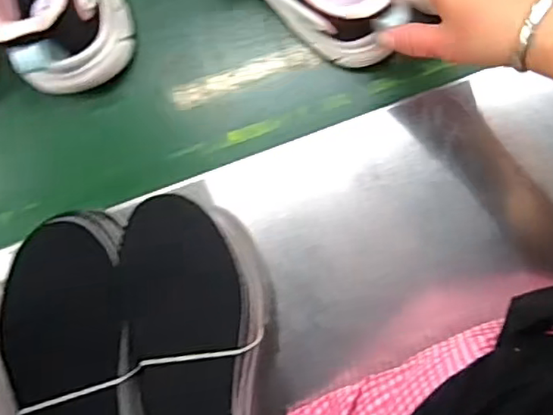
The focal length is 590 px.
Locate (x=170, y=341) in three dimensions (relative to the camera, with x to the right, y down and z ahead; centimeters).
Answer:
(-6.2, 8.3, 42.9)

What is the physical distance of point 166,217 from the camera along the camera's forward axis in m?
0.419

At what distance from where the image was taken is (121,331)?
0.433 m

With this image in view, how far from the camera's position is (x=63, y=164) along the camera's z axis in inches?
20.99

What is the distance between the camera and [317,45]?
459mm

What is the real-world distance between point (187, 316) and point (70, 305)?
7.3 cm

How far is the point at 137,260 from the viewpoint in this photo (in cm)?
42.8

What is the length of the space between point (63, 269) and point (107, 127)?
131 millimetres

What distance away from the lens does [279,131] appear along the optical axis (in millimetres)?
492

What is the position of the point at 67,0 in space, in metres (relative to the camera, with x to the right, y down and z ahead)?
(-0.132, -0.139, 0.415)

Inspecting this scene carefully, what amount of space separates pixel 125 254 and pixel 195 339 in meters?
0.072

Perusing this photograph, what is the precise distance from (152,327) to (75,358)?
0.050 metres

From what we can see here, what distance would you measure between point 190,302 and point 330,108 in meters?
0.183

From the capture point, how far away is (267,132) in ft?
1.615

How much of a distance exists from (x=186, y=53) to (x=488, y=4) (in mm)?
285

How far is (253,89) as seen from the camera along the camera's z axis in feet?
1.605

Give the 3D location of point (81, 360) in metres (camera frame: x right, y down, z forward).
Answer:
(-0.116, 0.092, 0.438)

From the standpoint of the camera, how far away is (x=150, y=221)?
16.62 inches
